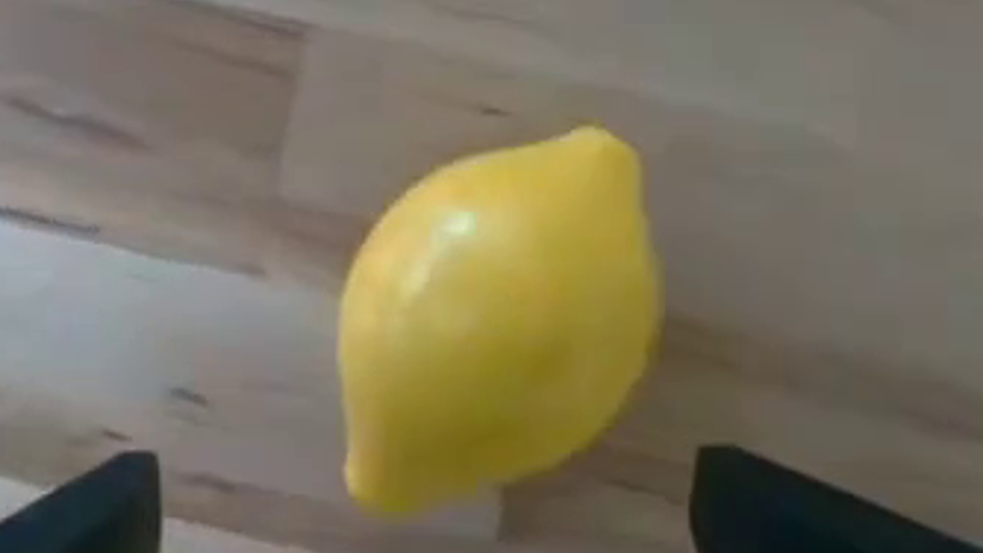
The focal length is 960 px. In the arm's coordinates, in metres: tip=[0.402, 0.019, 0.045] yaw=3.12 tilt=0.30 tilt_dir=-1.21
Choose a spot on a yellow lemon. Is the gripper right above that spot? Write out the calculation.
Yellow lemon: pixel (501, 292)
Spot straight below the gripper: (451, 434)
Offset right in the image ~ 0.007 m
Offset up in the image ~ 0.021 m
Image right, in the arm's axes = (cos(yaw), sin(yaw)) = (cos(3.12), sin(3.12)) = (-1.000, 0.022)
Image up, in the arm's axes = (-sin(yaw), cos(yaw)) = (-0.022, -1.000)
Move = offset right * image right + offset up * image up = 0.007 * (-1.000, 0.022) + 0.021 * (-0.022, -1.000) = (-0.007, -0.021) m
Goal = tip + move = (0.402, 0.019) + (-0.007, -0.021) = (0.395, -0.002) m
Length of the move = sqrt((-0.007)**2 + (-0.021)**2) = 0.022 m
Lined up (within 0.02 m)? 0.022 >= 0.02, so no
